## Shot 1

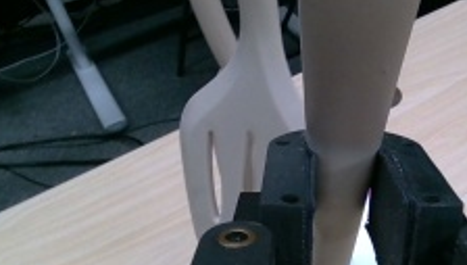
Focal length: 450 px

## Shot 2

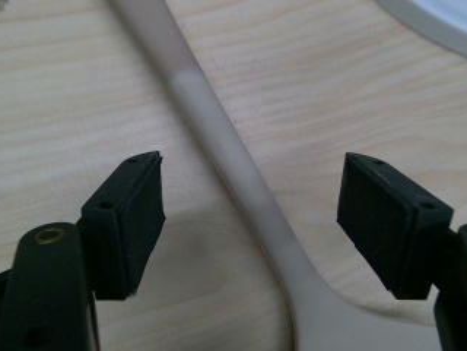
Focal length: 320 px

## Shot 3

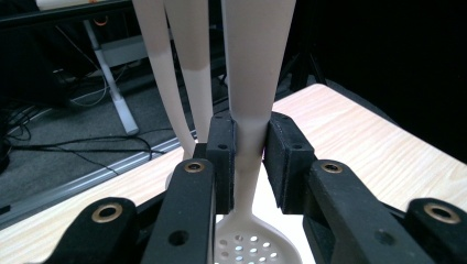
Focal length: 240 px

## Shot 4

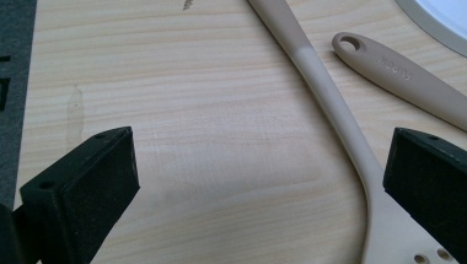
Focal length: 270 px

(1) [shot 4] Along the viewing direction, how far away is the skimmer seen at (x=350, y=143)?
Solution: 153 millimetres
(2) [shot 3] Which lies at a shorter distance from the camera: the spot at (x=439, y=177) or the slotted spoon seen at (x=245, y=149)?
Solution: The slotted spoon seen at (x=245, y=149)
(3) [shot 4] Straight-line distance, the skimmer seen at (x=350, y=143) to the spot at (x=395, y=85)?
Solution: 58 millimetres
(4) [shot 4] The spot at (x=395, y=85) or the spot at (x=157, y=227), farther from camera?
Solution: The spot at (x=395, y=85)
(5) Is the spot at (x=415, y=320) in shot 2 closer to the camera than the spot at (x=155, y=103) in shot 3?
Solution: Yes
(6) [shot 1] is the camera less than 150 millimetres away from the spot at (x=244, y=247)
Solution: Yes
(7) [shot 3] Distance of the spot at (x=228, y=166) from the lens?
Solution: 81 millimetres
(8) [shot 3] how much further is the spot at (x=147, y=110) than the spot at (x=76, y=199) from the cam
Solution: 1174 millimetres
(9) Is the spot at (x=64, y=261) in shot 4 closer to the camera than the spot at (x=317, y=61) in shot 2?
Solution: Yes
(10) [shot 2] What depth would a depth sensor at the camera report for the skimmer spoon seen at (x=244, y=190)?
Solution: 115 millimetres
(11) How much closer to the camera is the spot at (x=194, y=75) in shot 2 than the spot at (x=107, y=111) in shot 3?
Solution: 1443 millimetres
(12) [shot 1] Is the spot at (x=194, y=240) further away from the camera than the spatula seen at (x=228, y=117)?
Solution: Yes
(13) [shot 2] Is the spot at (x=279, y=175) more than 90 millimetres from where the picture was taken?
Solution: Yes
